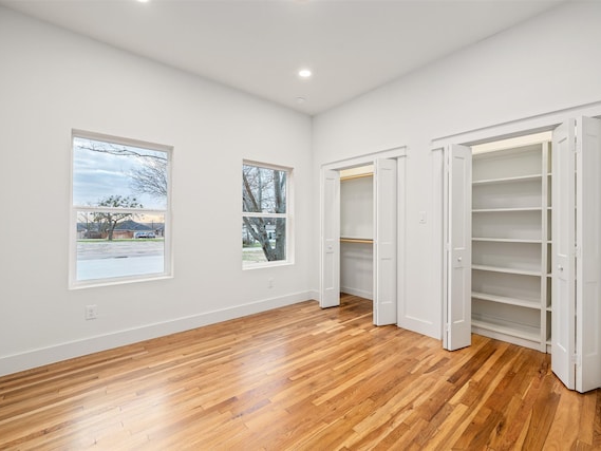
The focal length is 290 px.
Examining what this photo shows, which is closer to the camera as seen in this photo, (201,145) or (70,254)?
(70,254)

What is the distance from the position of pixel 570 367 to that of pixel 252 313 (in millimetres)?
3394

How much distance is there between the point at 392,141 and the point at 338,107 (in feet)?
4.00

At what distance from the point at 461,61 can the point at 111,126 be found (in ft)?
12.3

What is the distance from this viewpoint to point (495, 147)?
3.38 metres

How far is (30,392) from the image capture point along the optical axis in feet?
7.51

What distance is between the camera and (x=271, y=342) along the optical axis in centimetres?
315

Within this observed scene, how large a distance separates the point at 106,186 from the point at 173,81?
4.75ft

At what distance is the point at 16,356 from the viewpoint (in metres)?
2.59

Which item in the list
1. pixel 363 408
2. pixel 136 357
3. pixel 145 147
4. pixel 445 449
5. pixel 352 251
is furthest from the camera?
pixel 352 251

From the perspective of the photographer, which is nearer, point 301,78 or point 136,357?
point 136,357

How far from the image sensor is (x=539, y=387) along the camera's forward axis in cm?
222

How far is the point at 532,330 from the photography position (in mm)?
3071

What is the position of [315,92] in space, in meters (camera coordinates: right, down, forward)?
(0.22, -1.88, 4.08)

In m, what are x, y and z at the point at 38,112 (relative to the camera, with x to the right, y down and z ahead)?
(-2.37, -1.02, 2.71)

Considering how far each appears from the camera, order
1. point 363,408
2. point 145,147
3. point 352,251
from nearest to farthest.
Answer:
point 363,408 < point 145,147 < point 352,251

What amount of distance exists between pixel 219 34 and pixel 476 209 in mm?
3443

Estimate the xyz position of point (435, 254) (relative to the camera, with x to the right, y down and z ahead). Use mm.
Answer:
(1540, 323, 3242)

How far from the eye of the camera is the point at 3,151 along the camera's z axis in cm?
256

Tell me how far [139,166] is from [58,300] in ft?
5.12

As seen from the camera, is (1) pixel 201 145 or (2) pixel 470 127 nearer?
(2) pixel 470 127

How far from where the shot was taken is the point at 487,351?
9.45 feet

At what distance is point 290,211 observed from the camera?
4.76 metres
